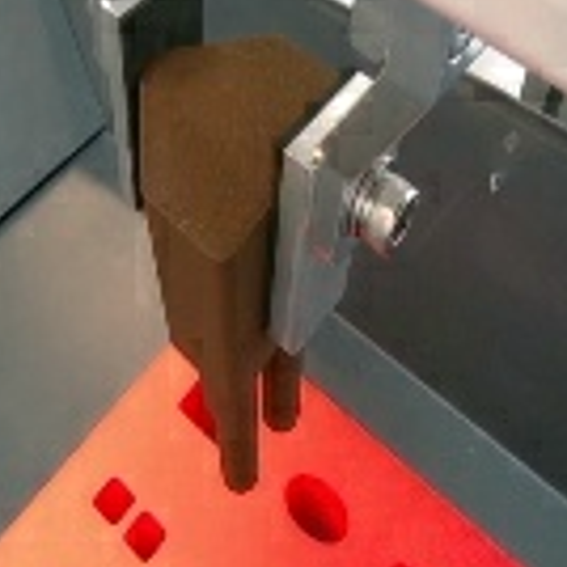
more remote of the spot at pixel 150,65 and the spot at pixel 141,446: The spot at pixel 141,446
the spot at pixel 247,277 depth estimate: 124 millimetres
camera-to-spot at pixel 23,484 distance: 405 millimetres
farther target (the spot at pixel 171,387, the spot at pixel 230,230): The spot at pixel 171,387
the spot at pixel 137,2 camera depth: 130 millimetres
